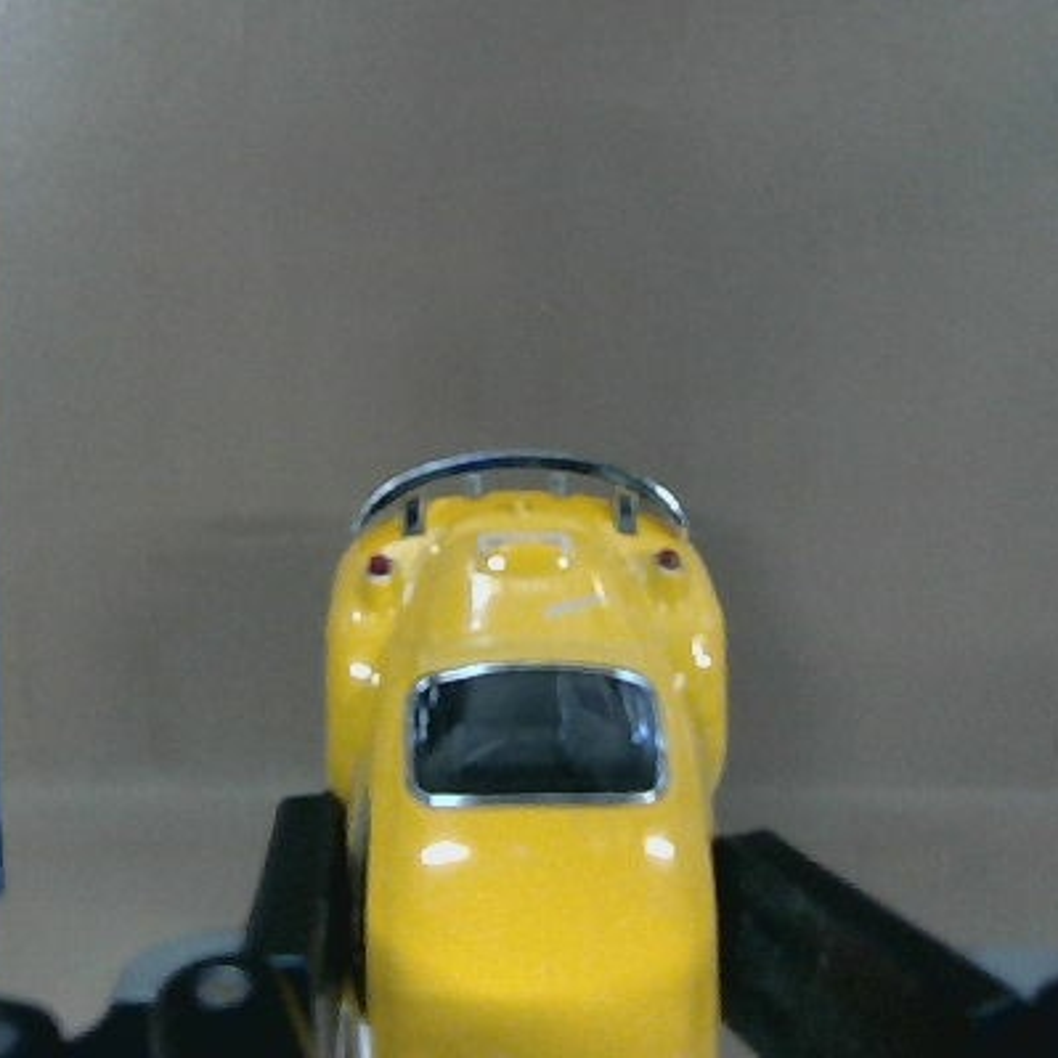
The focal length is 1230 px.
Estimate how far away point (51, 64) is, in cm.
18.2
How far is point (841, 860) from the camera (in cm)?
20.3
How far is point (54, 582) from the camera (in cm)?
19.1
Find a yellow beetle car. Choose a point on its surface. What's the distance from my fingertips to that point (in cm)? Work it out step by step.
Where the fingertips would meet: at (531, 865), depth ≈ 16.0 cm
Yellow beetle car: at (526, 619), depth ≈ 14.0 cm
Ahead = object depth − fingertip depth = 14.0 − 16.0 = -2.0 cm
Right of the fingertips ≈ -0.2 cm
Down from the fingertips ≈ -3.5 cm
Total distance = √(ahead² + right² + down²) = √((-2.0)² + (-0.2)² + (-3.5)²) = 4.0 cm
